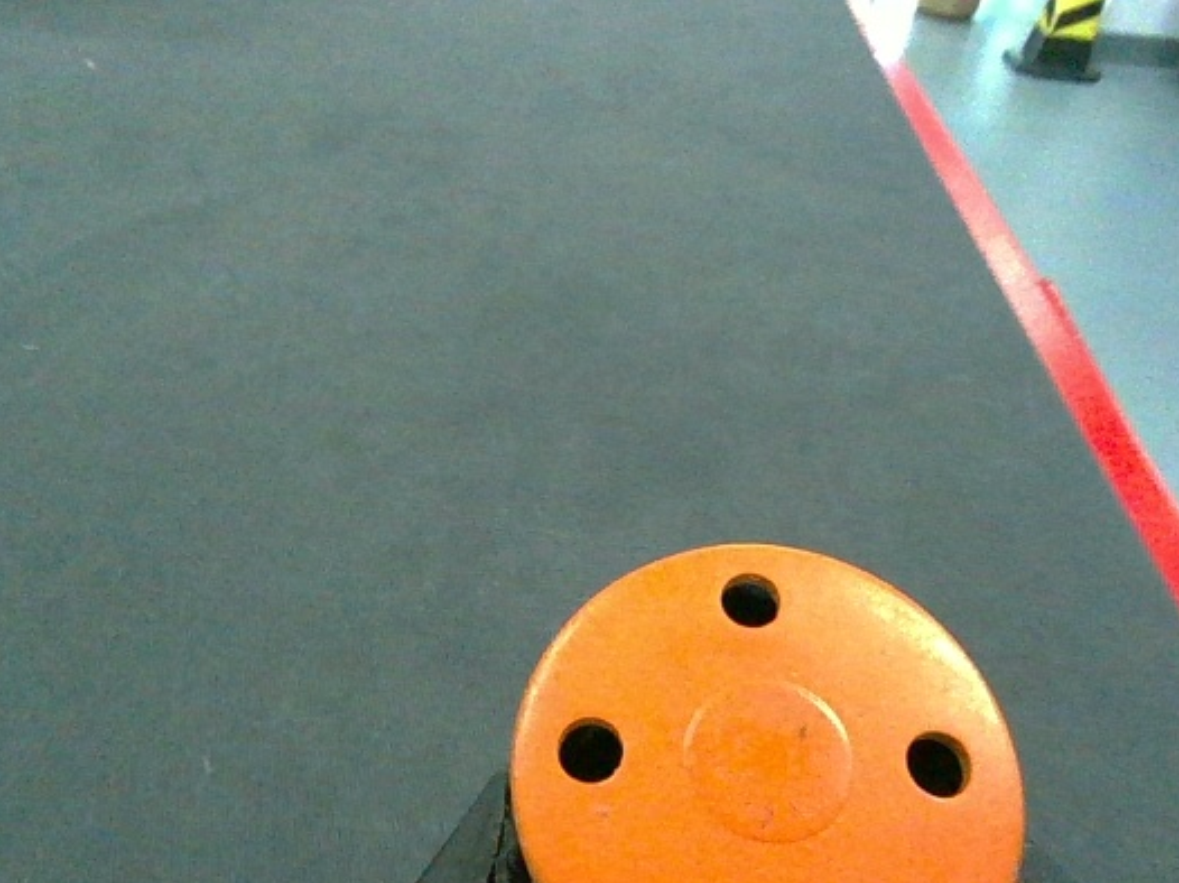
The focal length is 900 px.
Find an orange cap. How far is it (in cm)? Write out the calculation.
Pixel: (765, 783)
Endpoints: (512, 795), (1020, 795)
Size in pixels = 1020 - 512 = 508 px
Physical size ≈ 4.2 cm
Depth = focal length × physical size / size in pixels = 900 × 4.2 / 508 = 7.4 cm
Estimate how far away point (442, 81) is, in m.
0.711
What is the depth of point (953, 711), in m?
0.075
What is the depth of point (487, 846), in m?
0.073
